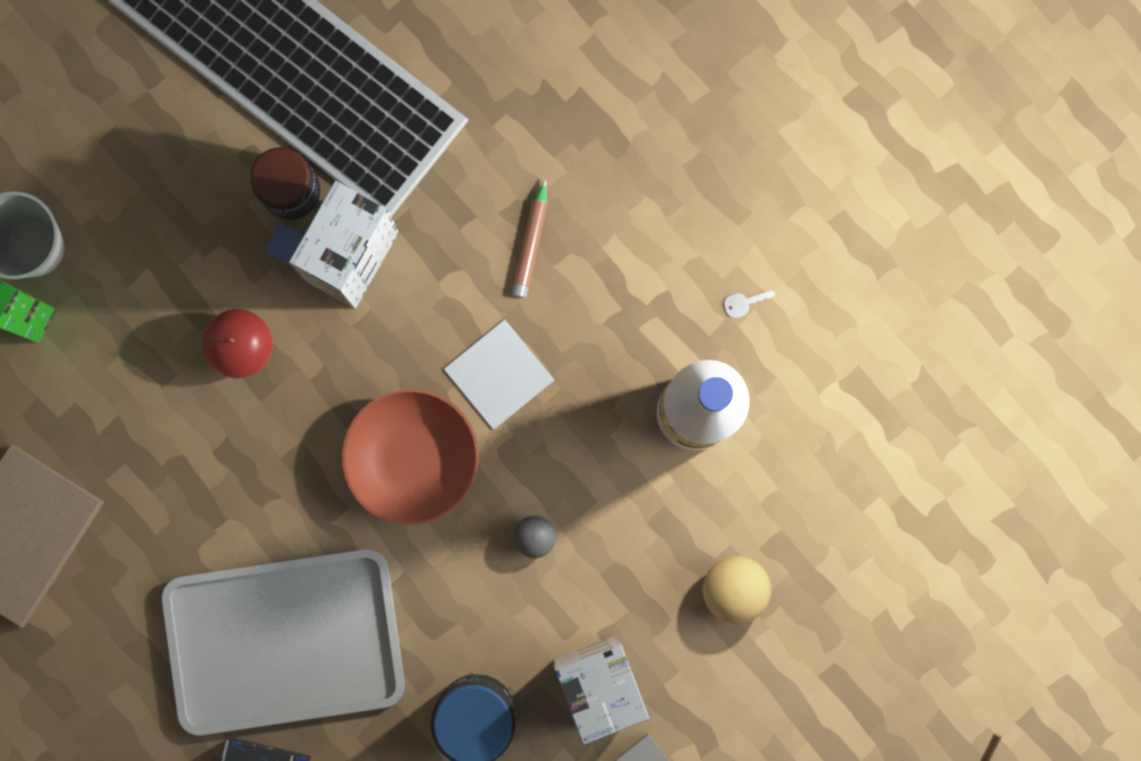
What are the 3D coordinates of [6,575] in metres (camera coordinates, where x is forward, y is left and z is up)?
(2.317, 0.555, -0.192)

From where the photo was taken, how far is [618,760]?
2308mm

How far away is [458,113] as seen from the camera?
2.361 metres

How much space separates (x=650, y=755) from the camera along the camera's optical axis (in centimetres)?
230.9

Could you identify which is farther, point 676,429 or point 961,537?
point 961,537

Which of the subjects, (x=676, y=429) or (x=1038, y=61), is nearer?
(x=676, y=429)

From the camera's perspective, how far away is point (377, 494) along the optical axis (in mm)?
2333

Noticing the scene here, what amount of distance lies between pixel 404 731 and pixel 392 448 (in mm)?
280

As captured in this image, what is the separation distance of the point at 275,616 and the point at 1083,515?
0.811 meters

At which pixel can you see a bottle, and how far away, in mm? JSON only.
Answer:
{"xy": [702, 405], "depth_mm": 2071}

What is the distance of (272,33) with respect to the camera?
2361 mm

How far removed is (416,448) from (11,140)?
513mm

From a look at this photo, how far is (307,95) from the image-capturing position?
2.360m

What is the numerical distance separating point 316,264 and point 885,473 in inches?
23.96

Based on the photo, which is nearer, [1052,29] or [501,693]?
[501,693]

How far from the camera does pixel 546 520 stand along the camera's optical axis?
2.318 meters

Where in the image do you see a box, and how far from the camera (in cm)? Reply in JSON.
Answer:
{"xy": [36, 529], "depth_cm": 232.1}

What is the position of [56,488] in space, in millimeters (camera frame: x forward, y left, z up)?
(2324, 507, -107)

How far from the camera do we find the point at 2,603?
231.6 centimetres
